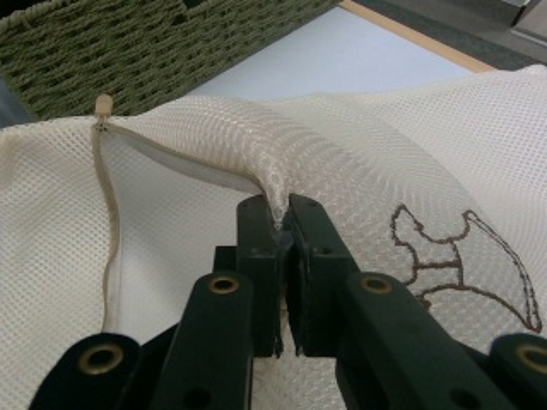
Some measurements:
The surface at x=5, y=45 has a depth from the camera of 23 centimetres.
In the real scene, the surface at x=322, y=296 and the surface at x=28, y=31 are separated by 26 centimetres, point to point.
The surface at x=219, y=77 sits 36 centimetres from the camera.
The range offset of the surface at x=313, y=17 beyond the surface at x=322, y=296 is 32 centimetres.
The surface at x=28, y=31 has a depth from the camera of 23 centimetres.
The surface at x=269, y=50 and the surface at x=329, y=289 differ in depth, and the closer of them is the surface at x=329, y=289.
